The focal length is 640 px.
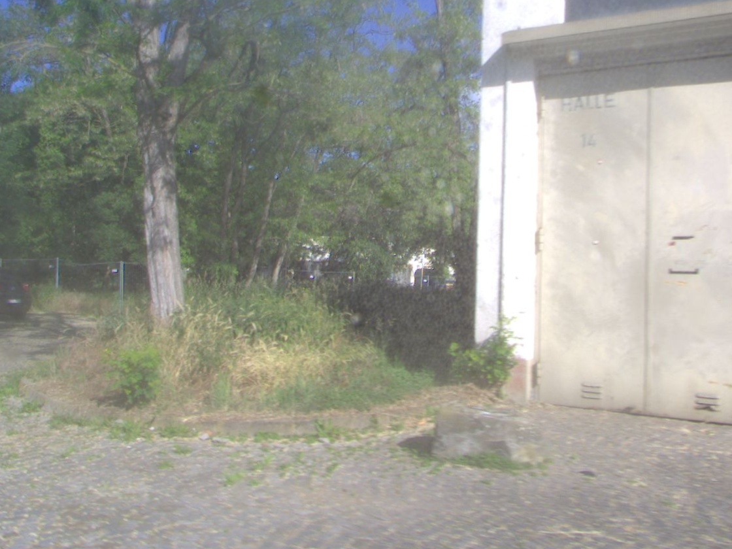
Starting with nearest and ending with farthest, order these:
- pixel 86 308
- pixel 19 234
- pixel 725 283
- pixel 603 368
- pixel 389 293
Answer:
pixel 725 283 → pixel 603 368 → pixel 389 293 → pixel 86 308 → pixel 19 234

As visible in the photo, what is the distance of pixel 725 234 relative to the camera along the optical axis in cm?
649

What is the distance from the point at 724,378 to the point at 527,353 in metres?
1.87

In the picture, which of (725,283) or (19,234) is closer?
(725,283)

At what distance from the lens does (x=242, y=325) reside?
8214 mm

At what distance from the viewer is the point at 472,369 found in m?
7.35

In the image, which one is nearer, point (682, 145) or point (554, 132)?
point (682, 145)

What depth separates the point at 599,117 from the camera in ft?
23.0

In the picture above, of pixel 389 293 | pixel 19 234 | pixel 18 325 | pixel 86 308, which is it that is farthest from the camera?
pixel 19 234

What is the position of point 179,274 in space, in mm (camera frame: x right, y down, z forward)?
(-2717, 3, 9205)

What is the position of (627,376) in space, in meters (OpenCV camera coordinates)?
(2.69, 1.02, 6.81)

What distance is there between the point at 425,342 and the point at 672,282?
4.41m

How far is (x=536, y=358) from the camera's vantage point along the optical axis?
23.7 ft

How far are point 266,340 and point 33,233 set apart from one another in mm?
40211

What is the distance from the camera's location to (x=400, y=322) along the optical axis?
1073 centimetres

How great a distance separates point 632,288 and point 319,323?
4372 mm

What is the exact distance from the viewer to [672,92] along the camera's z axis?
6.70 metres

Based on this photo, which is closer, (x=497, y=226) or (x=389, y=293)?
(x=497, y=226)

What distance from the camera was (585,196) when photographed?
23.2 feet

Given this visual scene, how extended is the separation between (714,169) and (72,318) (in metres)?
19.6

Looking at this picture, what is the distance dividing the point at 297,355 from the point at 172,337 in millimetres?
1586

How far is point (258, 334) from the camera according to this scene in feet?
27.4

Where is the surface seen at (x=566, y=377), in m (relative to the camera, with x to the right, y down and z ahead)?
(2.16, 1.06, 7.08)
